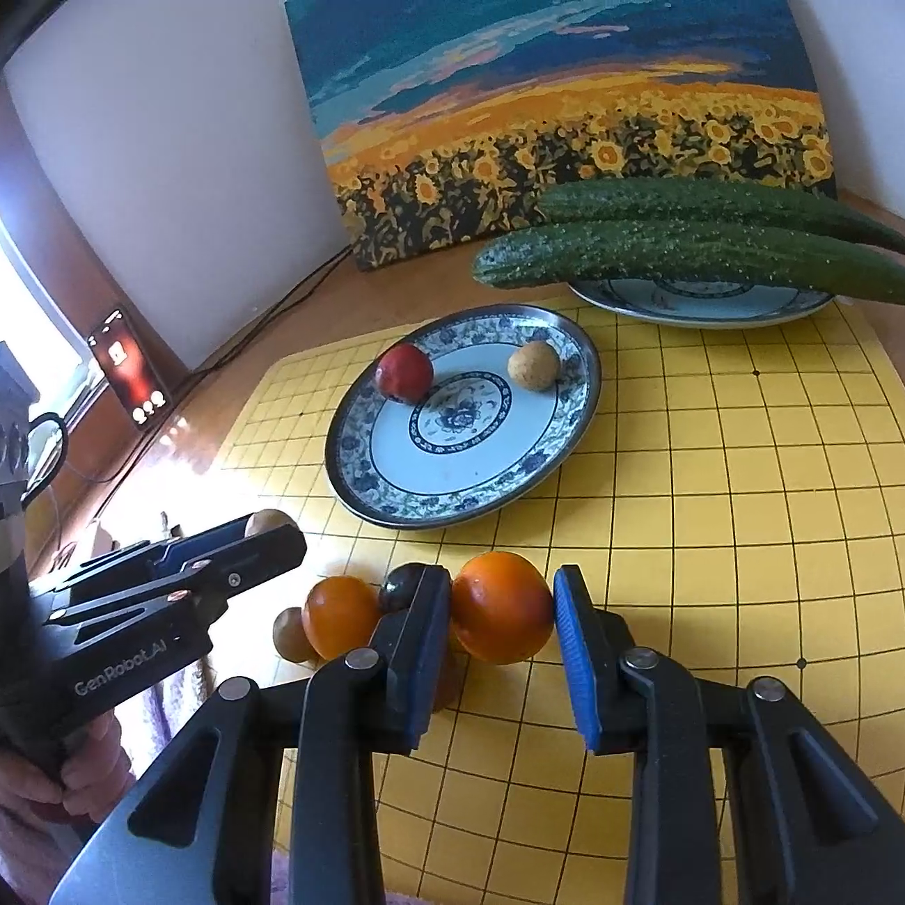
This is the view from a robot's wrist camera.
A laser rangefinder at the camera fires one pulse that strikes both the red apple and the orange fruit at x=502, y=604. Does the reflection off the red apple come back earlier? No.
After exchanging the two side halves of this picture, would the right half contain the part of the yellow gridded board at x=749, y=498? No.
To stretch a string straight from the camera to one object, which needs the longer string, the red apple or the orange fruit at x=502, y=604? The red apple.
